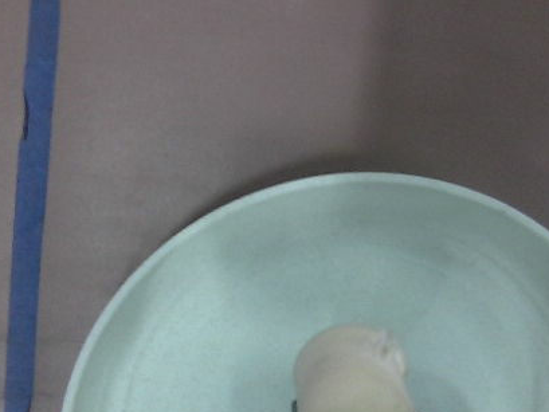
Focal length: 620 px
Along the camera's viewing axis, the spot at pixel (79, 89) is 0.212 m out.
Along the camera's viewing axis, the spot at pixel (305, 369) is 0.162 m out.
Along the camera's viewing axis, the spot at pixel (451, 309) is 0.221 m out.
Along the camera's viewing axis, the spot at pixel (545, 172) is 0.218 m out.
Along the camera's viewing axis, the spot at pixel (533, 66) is 0.212 m out.
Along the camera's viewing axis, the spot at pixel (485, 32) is 0.210 m out.
